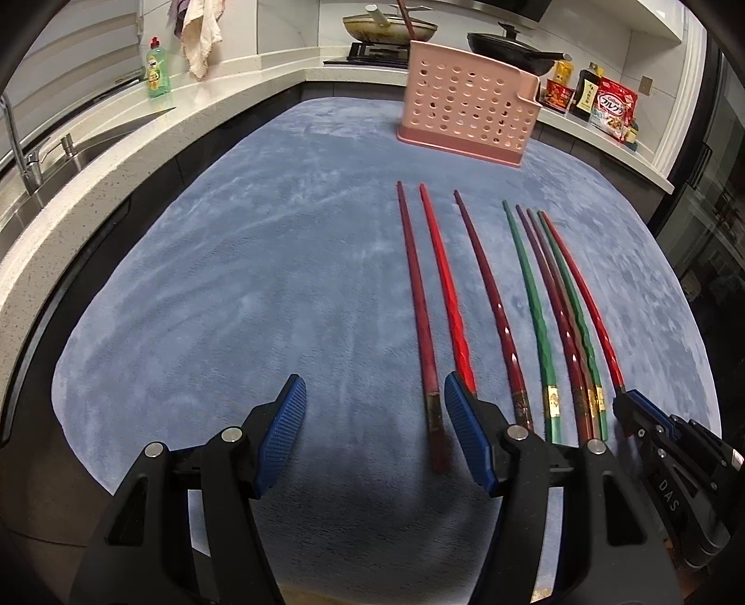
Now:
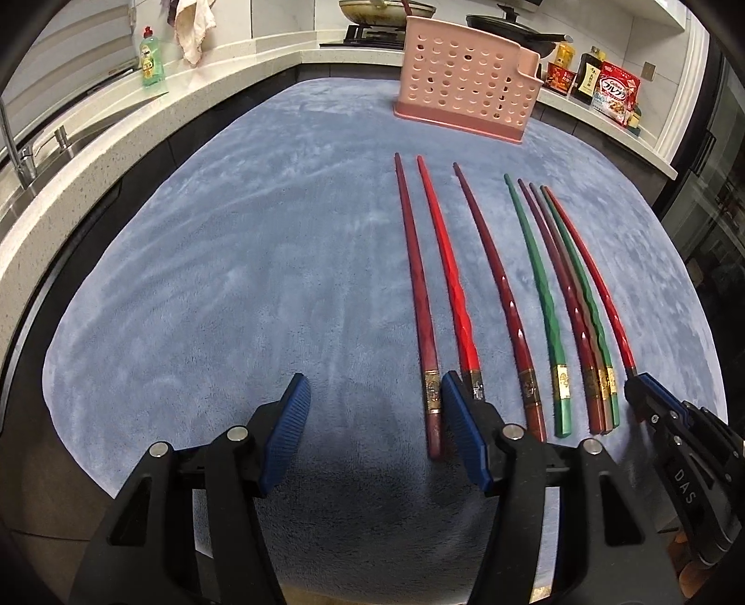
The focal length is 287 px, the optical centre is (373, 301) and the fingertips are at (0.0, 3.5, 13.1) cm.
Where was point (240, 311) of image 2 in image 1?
[255, 335]
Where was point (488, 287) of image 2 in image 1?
[485, 314]
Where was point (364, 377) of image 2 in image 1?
[372, 398]
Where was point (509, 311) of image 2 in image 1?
[504, 336]
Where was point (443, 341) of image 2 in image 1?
[443, 365]
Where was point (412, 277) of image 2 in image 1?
[415, 305]
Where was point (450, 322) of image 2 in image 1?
[449, 348]
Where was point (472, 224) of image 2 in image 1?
[472, 252]
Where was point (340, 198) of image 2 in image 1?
[348, 227]
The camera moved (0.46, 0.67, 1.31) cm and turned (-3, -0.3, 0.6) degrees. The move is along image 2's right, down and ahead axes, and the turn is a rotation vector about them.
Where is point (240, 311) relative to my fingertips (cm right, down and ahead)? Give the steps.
Same point in image 1: (255, 335)
Lens distortion: too large to triangulate
Estimated depth ≈ 14.0 cm
Right of the camera ≈ -7.1 cm
Down from the camera ≈ 0.5 cm
Offset = (right, down, depth) − fingertips = (-7.1, 0.5, 14.0) − (0.0, 3.5, 13.1) = (-7.1, -3.0, 0.9) cm
Between the fingers? no
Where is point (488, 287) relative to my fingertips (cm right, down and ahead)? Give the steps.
Same point in image 1: (485, 314)
Lens distortion: too large to triangulate
Estimated depth ≈ 16.3 cm
Right of the camera ≈ 6.9 cm
Down from the camera ≈ -0.9 cm
Offset = (right, down, depth) − fingertips = (6.9, -0.9, 16.3) − (0.0, 3.5, 13.1) = (6.9, -4.4, 3.2) cm
Between the fingers? no
